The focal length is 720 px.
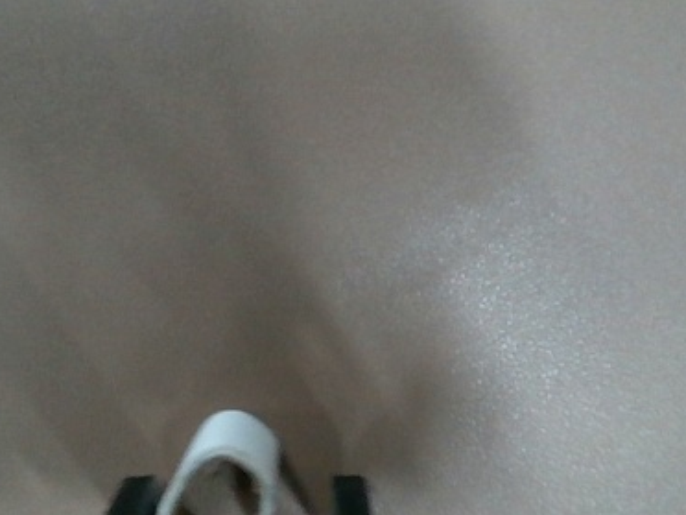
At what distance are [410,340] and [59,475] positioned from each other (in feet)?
0.267

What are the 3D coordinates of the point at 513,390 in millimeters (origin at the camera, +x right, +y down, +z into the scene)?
(35, 27, 150)

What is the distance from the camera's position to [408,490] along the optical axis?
153 millimetres

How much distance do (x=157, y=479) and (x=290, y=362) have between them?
0.129ft

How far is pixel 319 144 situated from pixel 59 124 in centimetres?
5.2

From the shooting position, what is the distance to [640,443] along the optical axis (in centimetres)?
15.2

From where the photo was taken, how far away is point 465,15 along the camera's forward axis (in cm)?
13.7

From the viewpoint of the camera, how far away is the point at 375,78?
139 mm

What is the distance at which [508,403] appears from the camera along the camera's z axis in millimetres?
150

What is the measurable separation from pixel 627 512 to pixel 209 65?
12.7 centimetres

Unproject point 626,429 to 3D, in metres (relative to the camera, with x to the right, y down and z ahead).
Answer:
(0.058, 0.035, 0.152)

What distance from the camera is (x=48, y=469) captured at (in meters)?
0.151

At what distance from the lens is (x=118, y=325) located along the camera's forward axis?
146mm

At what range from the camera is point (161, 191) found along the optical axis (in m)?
0.142

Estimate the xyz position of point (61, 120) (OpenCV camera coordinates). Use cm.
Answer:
(-5.6, -2.7, 13.9)

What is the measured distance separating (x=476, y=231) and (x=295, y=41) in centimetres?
5.1

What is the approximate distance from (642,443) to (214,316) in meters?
0.093

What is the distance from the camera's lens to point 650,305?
0.147 m
